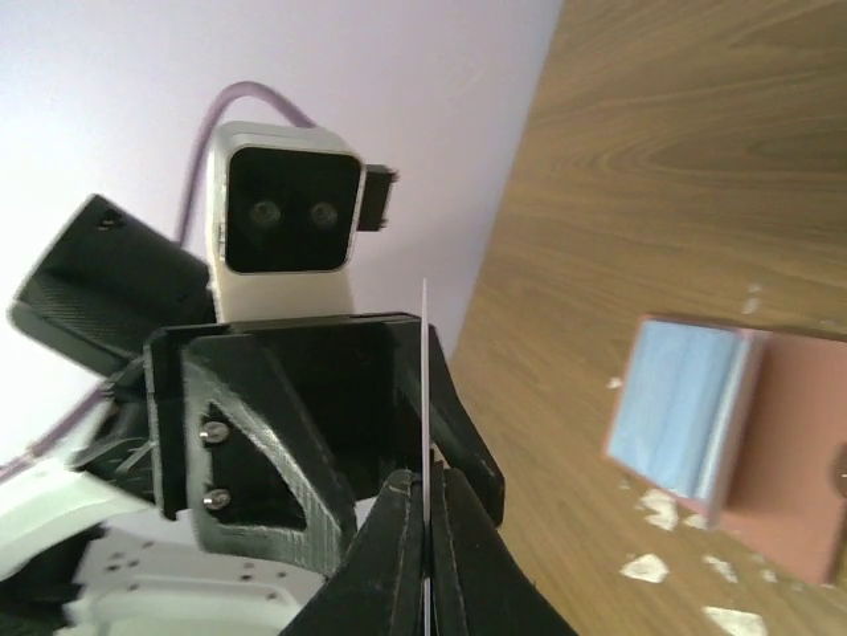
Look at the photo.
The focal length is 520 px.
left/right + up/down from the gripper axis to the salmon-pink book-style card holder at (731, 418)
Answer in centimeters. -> right: 15.8, down: 9.2
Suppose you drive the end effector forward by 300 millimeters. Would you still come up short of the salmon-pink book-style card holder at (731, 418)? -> no
